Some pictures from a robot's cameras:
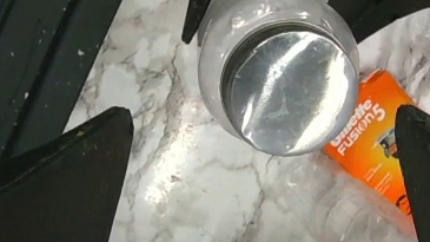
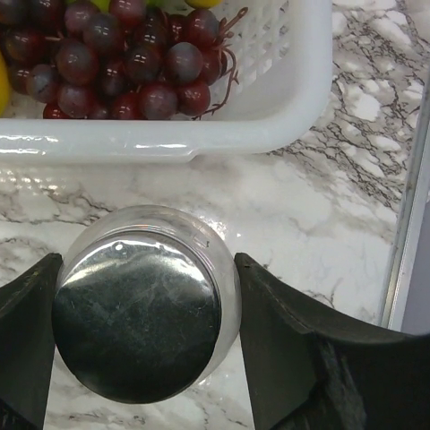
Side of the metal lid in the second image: left.
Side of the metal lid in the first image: right.
